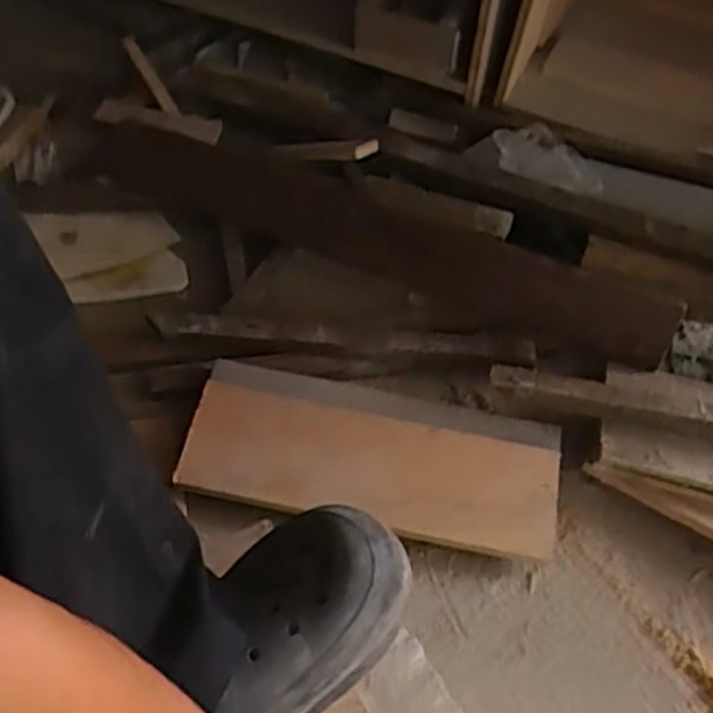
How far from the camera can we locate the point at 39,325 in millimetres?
320

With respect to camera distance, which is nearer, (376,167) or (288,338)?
(288,338)

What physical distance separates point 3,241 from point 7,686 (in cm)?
15.1

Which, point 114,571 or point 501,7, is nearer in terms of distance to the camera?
point 114,571

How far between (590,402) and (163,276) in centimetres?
50.8

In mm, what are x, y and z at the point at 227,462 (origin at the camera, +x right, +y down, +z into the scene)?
(-119, 98, 753)

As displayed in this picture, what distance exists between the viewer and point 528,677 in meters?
0.700

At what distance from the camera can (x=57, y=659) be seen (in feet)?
0.912

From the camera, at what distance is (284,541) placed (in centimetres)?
54.3

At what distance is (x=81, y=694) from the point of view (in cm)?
28.5

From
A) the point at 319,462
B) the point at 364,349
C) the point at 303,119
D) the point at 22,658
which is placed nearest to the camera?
the point at 22,658

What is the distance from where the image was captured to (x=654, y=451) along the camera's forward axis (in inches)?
31.12

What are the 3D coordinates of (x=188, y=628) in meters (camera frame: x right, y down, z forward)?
(-0.099, 0.161, 0.480)

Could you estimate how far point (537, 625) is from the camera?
2.391ft

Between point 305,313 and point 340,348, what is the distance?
0.055m

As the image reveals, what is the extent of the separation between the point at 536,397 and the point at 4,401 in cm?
58.4

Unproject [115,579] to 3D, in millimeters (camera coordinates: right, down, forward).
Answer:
(-125, 116, 423)

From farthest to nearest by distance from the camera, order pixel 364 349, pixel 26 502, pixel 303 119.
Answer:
pixel 303 119, pixel 364 349, pixel 26 502

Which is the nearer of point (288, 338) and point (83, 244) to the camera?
point (288, 338)

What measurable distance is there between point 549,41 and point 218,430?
87.2 centimetres

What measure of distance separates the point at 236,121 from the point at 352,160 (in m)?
0.215

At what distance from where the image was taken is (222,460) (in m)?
0.753

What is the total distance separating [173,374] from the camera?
84.7 cm
